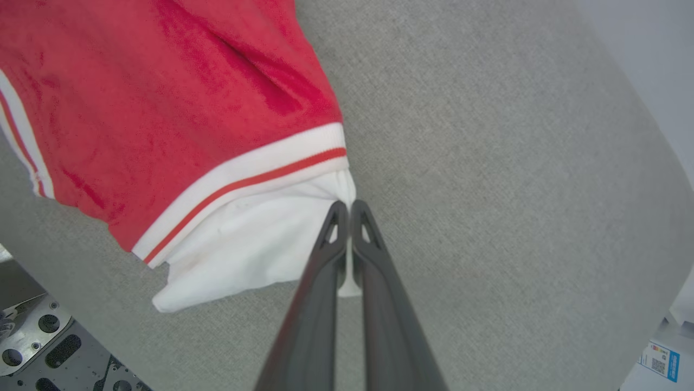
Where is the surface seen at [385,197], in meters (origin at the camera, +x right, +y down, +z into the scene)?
(0.029, 0.003, 0.191)

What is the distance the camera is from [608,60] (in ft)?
0.814

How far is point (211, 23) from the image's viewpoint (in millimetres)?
149

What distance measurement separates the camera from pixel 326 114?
0.498 ft

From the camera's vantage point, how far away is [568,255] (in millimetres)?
222

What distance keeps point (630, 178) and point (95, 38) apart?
444 mm

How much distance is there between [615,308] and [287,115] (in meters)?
0.336

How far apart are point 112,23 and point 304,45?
0.112m

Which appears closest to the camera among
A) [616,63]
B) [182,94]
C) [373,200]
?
[182,94]

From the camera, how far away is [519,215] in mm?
212

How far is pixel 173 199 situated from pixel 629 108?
409 millimetres

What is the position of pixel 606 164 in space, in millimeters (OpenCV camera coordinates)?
(241, -27, 235)

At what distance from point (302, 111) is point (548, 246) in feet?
0.738

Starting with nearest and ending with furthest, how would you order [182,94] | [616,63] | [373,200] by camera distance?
[182,94], [373,200], [616,63]

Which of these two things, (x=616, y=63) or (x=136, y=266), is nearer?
(x=136, y=266)

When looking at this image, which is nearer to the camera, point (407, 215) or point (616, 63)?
point (407, 215)

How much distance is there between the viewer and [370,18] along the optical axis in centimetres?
18.9

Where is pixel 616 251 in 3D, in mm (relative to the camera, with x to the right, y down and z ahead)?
(252, 53, 235)

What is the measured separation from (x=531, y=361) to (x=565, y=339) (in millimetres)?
39

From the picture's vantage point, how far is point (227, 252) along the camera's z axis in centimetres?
13.8

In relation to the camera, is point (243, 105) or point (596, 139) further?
point (596, 139)

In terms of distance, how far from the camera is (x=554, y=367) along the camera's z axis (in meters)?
0.221

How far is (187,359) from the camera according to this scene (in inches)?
7.01
